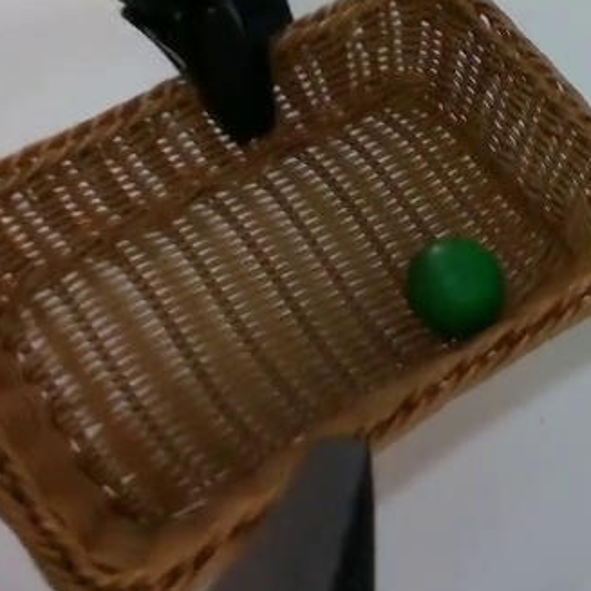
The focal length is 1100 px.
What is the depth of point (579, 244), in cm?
56.8
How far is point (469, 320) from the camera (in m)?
0.54
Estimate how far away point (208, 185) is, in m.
0.59
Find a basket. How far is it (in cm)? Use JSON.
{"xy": [145, 304], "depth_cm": 55.7}
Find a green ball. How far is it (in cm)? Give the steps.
Pixel: (454, 290)
Edge pixels: (422, 321), (490, 253)
Apparent size = √((490 − 422)² + (321 − 253)²) = 96 px
Physical size ≈ 4.8 cm
Depth = focal length × physical size ÷ apparent size = 1100 × 4.8 ÷ 96 = 55.0 cm
